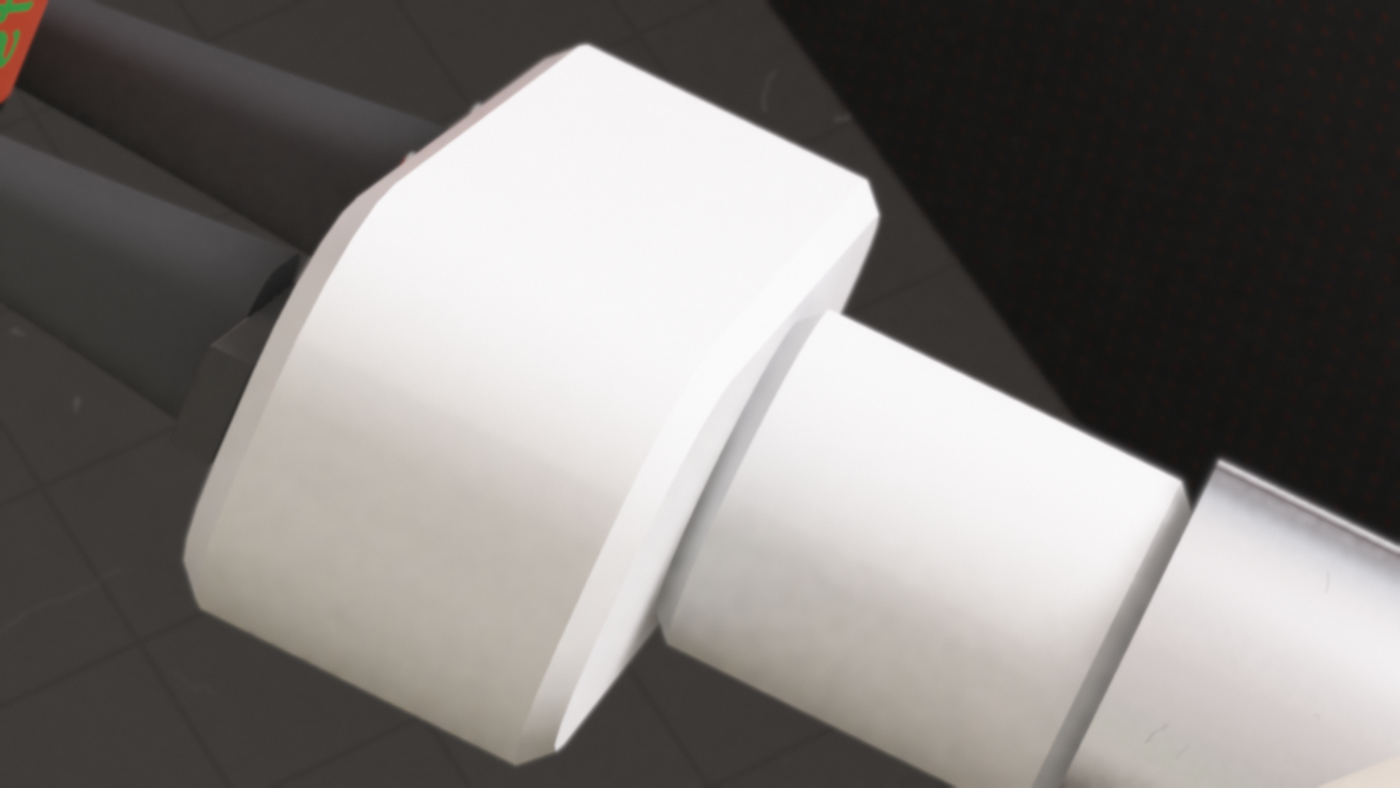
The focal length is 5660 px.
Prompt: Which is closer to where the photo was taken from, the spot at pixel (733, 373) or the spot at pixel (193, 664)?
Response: Going with the spot at pixel (733, 373).

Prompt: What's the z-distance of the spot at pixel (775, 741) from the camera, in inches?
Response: It's about 42.8 inches away.

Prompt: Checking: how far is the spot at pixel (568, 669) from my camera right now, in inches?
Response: That's 25.1 inches.

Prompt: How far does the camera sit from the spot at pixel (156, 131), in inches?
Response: Somewhere near 29.0 inches.

